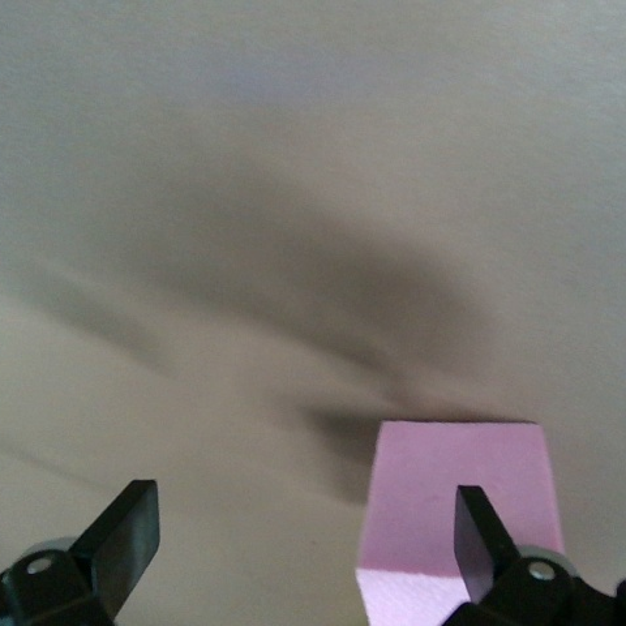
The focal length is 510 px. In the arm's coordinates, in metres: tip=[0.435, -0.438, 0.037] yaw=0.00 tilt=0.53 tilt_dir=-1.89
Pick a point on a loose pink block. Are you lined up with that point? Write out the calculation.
Loose pink block: at (420, 502)
Where the gripper would land: (332, 414)
Error right in the picture ≈ 0.036 m
Error up in the picture ≈ 0.002 m
Picture right, in the arm's axes = (cos(yaw), sin(yaw)) = (cos(0.00), sin(0.00)) = (1.000, 0.000)
Picture up, in the arm's axes = (-sin(yaw), cos(yaw)) = (0.000, 1.000)
Move = error right × picture right + error up × picture up = 0.036 × (1.000, 0.000) + 0.002 × (0.000, 1.000) = (0.036, 0.002) m
New position = tip + move = (0.435, -0.438) + (0.036, 0.002) = (0.471, -0.436) m
Length of the move = √(0.036² + 0.002²) = 0.036 m
Lined up (within 0.02 m)? 0.036 ≥ 0.02, so no
